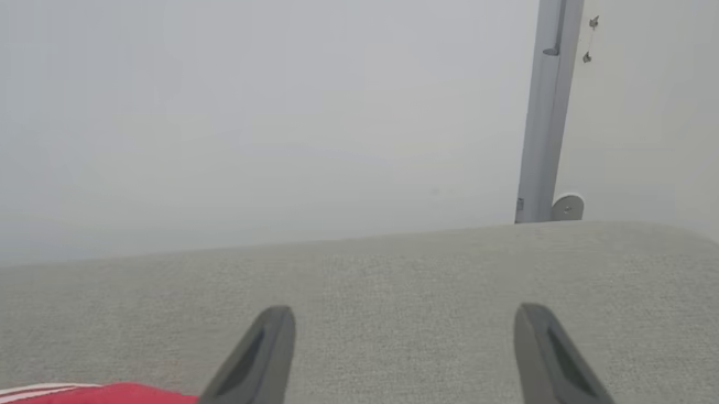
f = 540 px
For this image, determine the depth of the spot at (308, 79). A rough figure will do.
Approximately 57 centimetres.

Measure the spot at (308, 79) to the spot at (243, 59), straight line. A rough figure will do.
I get 7 centimetres.

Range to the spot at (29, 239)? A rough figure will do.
63 centimetres.

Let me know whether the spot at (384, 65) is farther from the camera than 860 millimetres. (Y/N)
N.

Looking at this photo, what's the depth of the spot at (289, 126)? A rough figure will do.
I'd say 59 centimetres.

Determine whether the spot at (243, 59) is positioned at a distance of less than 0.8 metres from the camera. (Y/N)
Y.

